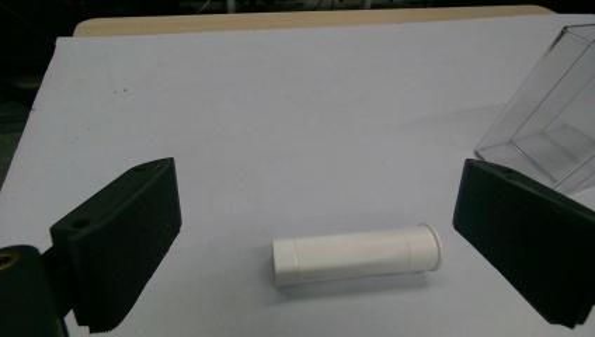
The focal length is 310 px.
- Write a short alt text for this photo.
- A robot gripper's two dark jaws are open above a tabletop covered in white, with an object lying between them.
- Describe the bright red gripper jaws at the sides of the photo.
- The gripper jaws aren't bright red; they are dark, nearly black, with angled edges.
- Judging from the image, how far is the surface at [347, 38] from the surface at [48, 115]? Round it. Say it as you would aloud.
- Twelve inches.
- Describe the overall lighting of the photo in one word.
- Dim
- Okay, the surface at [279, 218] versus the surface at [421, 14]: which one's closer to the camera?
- The surface at [279, 218].
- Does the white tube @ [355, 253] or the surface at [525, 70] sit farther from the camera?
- The surface at [525, 70].
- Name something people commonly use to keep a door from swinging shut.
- A doorstop
